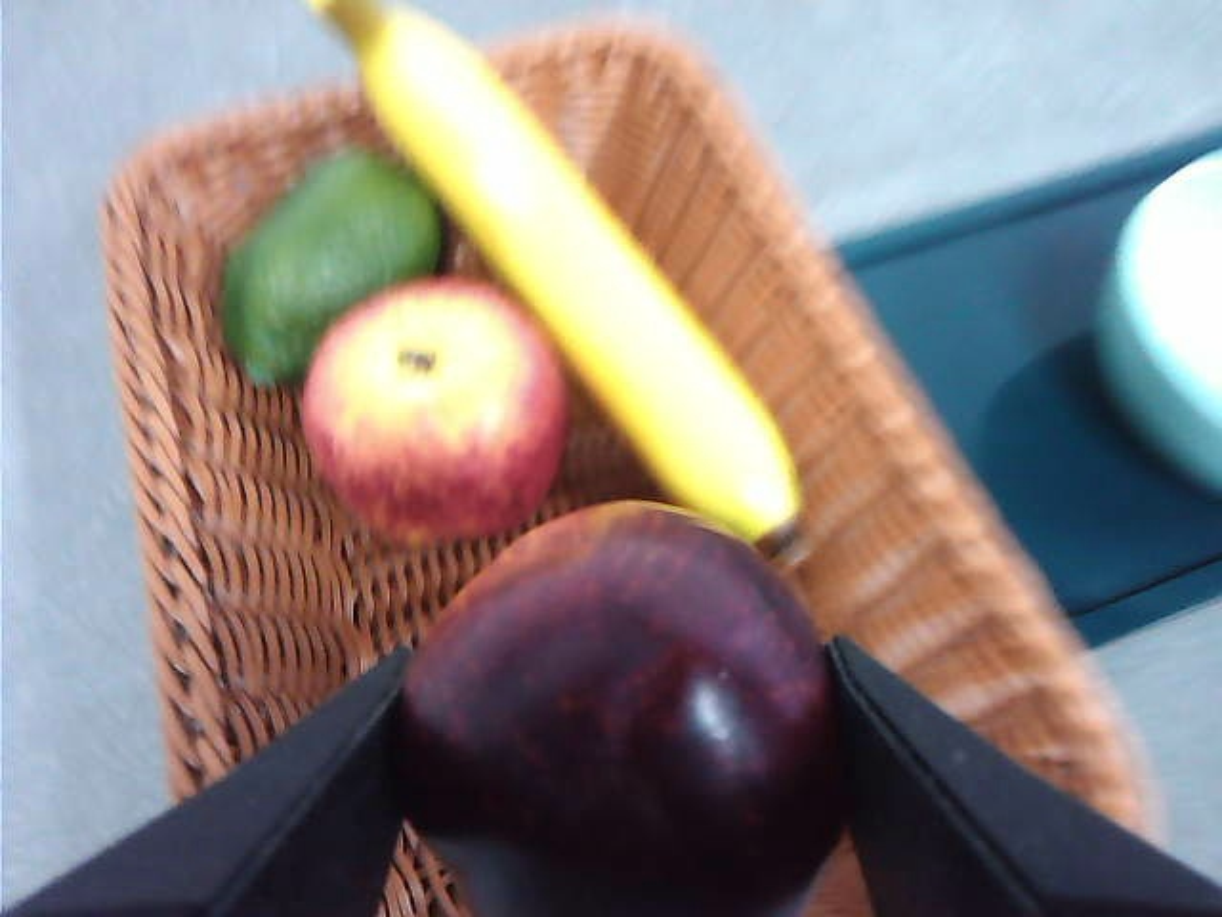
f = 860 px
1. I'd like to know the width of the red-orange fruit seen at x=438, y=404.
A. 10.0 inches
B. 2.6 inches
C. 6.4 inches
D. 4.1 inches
B
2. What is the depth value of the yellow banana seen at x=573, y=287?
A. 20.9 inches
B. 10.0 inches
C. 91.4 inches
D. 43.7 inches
B
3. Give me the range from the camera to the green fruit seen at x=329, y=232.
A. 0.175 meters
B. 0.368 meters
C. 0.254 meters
C
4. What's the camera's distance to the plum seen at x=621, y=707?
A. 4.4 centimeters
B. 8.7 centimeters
B
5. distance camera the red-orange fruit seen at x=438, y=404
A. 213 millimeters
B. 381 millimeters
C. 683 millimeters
A
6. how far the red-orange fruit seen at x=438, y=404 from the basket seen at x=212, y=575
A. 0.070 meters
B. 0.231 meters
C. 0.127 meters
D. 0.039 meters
A
